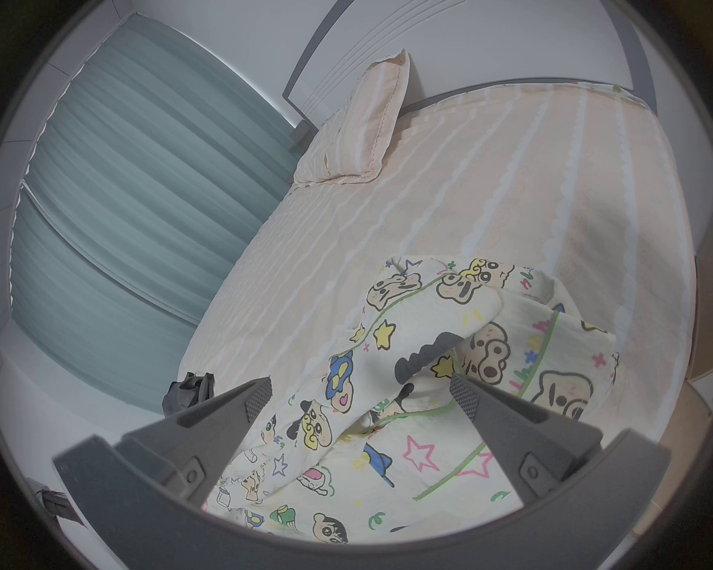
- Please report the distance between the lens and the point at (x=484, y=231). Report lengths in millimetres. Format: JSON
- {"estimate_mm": 175}
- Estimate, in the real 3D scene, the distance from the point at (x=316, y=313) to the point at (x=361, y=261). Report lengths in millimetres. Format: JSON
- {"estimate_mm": 103}
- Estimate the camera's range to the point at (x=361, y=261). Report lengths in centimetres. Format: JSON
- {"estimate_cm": 27.8}
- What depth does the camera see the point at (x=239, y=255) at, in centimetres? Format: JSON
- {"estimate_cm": 135.7}
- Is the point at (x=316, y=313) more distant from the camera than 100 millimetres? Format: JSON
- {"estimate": true}
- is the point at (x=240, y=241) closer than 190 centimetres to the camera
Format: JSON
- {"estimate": true}
